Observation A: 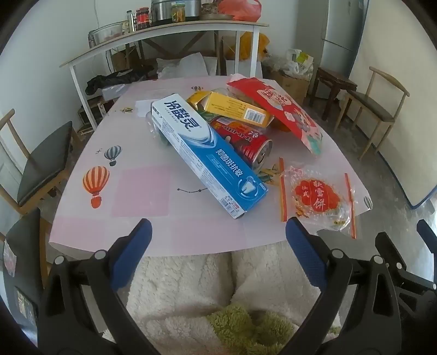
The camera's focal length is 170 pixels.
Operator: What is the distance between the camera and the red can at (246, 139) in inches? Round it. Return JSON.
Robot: {"value_in": 9}
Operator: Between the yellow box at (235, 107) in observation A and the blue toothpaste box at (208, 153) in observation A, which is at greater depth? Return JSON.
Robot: {"value": "yellow box"}
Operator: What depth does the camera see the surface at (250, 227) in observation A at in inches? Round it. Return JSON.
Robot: {"value_in": 8}
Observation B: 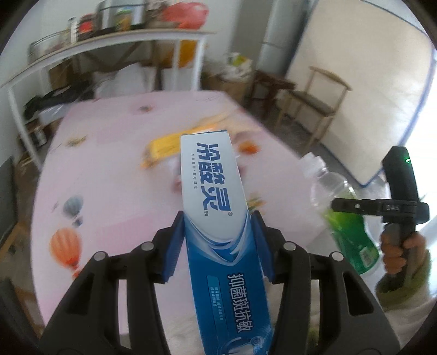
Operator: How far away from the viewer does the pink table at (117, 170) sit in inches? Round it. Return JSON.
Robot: {"value_in": 10}
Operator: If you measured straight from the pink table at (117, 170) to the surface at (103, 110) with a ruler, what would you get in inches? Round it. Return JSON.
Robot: {"value_in": 11}
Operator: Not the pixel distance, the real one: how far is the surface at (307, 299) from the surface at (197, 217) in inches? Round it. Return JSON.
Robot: {"value_in": 3}
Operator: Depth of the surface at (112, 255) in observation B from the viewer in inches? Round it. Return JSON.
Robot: {"value_in": 6}
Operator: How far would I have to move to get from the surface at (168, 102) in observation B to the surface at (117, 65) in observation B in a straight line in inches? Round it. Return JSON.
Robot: {"value_in": 49}
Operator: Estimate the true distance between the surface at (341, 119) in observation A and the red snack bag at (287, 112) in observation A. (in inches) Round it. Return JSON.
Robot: {"value_in": 62}
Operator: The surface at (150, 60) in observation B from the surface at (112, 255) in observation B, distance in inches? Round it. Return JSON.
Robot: {"value_in": 63}
